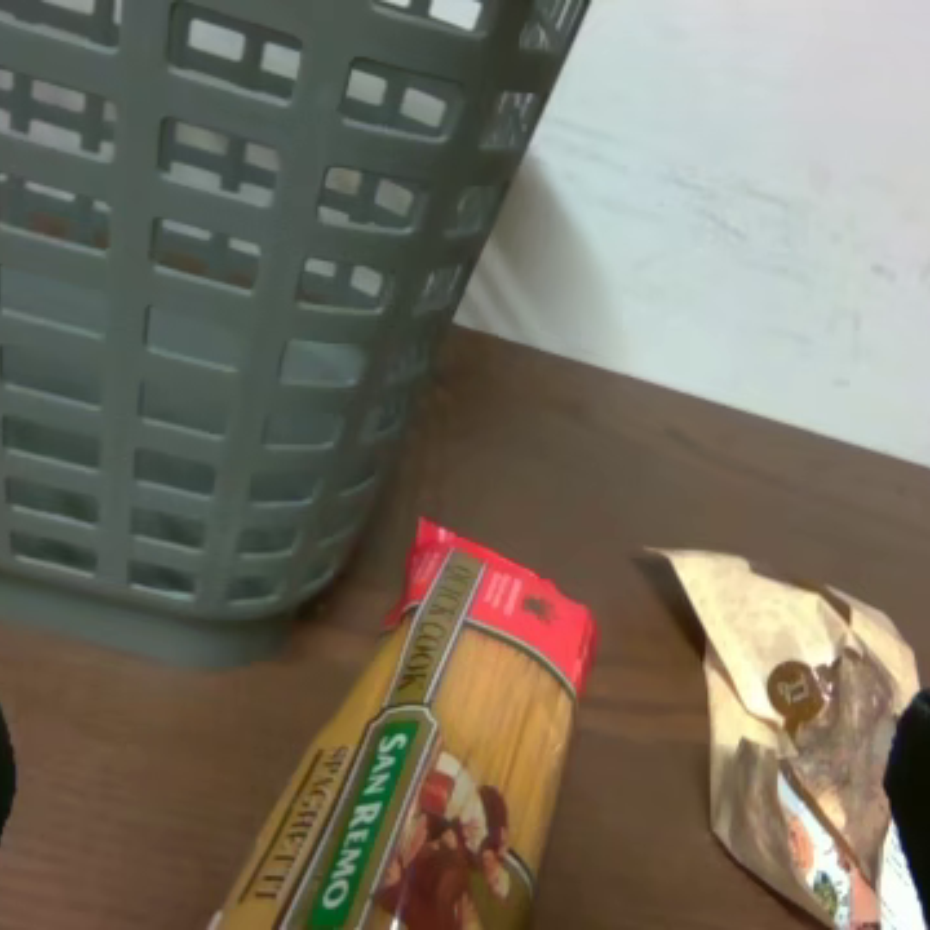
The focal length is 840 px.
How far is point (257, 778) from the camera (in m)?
0.275
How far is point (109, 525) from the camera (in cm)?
25.1
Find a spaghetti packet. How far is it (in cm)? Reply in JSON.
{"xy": [401, 835], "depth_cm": 22.1}
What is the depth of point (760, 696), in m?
0.351
